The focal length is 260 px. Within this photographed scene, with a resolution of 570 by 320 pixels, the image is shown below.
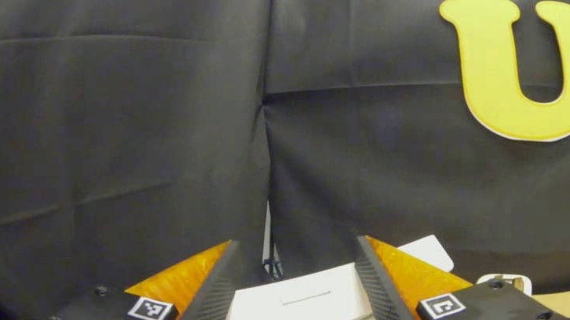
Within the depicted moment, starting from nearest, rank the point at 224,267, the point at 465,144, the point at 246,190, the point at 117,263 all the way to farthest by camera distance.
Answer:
the point at 224,267, the point at 465,144, the point at 117,263, the point at 246,190

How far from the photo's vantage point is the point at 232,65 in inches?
25.68

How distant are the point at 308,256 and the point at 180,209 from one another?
0.444 metres

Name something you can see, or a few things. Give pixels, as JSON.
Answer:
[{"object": "lid", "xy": [305, 311]}]

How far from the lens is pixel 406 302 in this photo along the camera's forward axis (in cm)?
7.9

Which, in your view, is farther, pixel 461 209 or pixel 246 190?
pixel 246 190

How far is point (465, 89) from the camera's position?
37.7 cm

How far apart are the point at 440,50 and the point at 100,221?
2.773 ft

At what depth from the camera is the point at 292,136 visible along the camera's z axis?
2.310ft

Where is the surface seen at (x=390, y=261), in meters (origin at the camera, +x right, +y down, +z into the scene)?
(0.056, 0.065, 0.119)

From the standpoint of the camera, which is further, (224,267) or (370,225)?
(370,225)

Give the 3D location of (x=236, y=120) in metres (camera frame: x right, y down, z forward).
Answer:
(-0.137, -0.125, 0.688)

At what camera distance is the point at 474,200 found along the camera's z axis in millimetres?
411

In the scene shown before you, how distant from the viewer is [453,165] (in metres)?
0.431

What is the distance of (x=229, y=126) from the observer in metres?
0.674

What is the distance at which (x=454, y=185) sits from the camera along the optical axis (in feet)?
1.435

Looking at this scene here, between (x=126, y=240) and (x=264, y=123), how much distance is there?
553 millimetres

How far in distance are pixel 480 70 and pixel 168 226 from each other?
804mm
